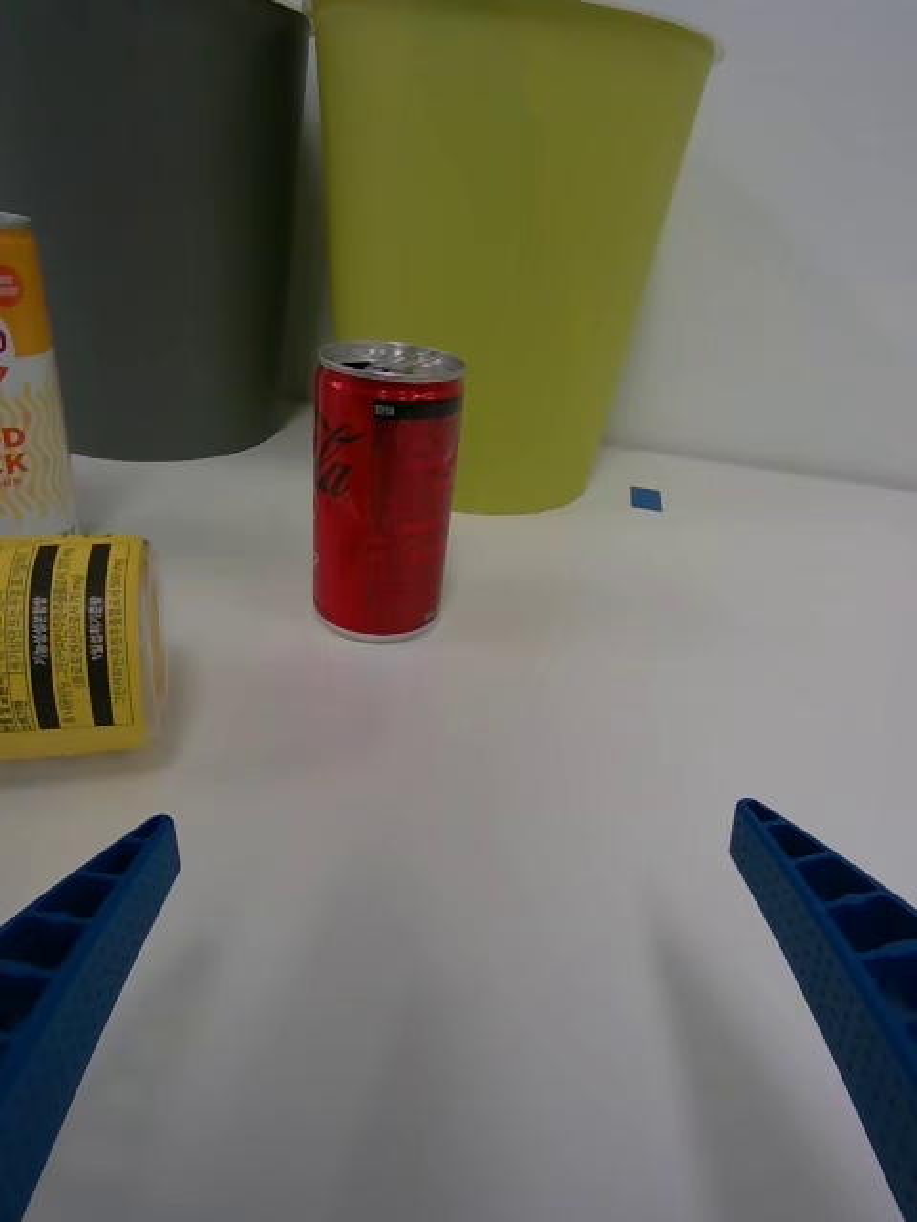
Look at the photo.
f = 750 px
Sanity check: how long is the red can at x=386, y=493 really?
Roughly 111 millimetres.
With the gripper opened to 120 millimetres, will the red can at x=386, y=493 fit between the fingers? (yes/no)
yes
What is the depth value of the red can at x=386, y=493?
Roughly 261 millimetres.
How far apart, point to point, are the orange can at x=29, y=382 and the red can at x=386, y=493?
Roughly 144 millimetres.
